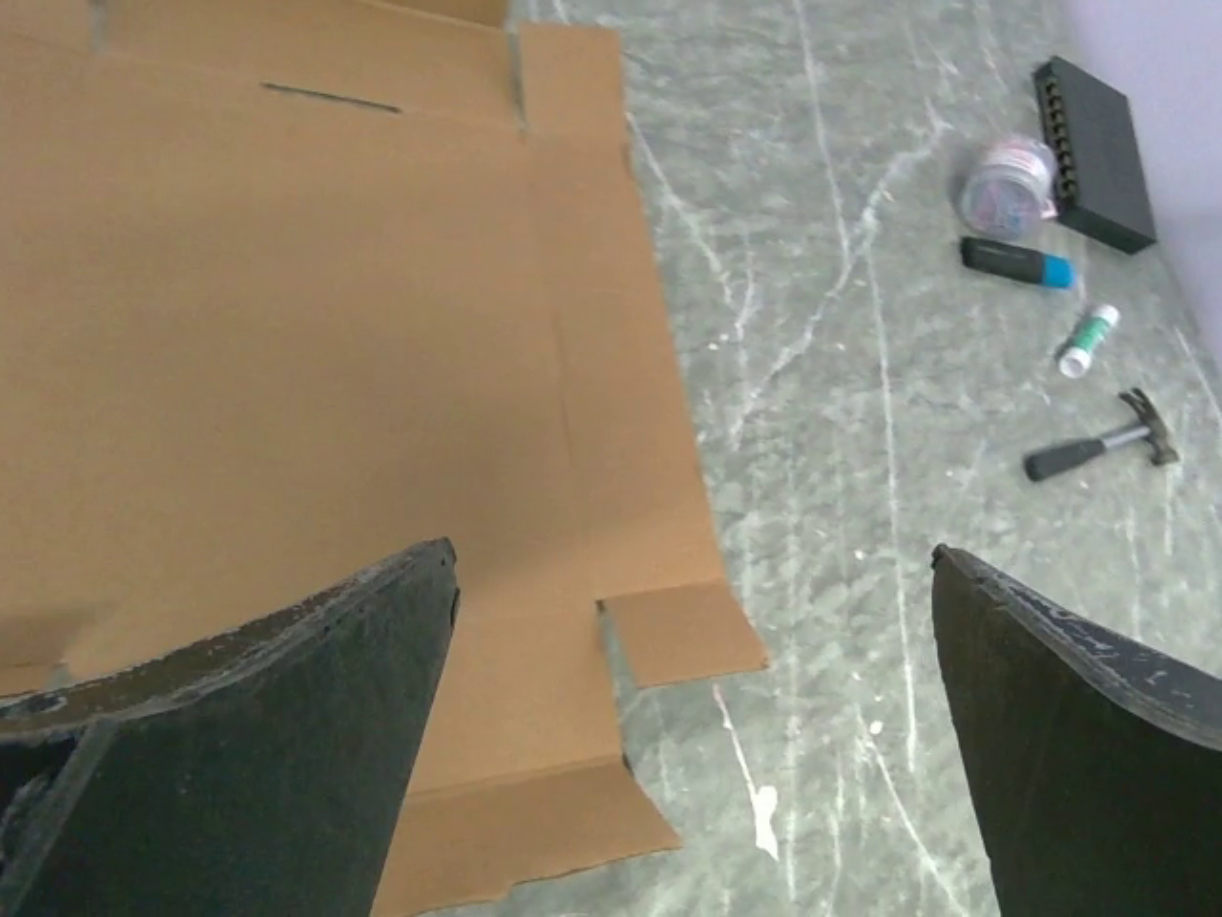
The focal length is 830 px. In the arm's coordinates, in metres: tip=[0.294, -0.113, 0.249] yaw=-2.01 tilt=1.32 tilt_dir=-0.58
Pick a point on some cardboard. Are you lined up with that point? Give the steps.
Cardboard: at (294, 352)
Spot straight below the gripper: (424, 693)
Error right in the image ≈ -0.076 m
Error up in the image ≈ 0.136 m
Image right, in the arm's axes = (cos(yaw), sin(yaw)) = (cos(-2.01), sin(-2.01)) = (-0.425, -0.905)
Image up, in the arm's axes = (-sin(yaw), cos(yaw)) = (0.905, -0.425)
Move = error right × image right + error up × image up = -0.076 × (-0.425, -0.905) + 0.136 × (0.905, -0.425) = (0.155, 0.011) m
New position = tip + move = (0.294, -0.113) + (0.155, 0.011) = (0.449, -0.102) m
Length of the move = √(0.155² + 0.011²) = 0.155 m
Lined up (within 0.02 m)? 0.155 ≥ 0.02, so no
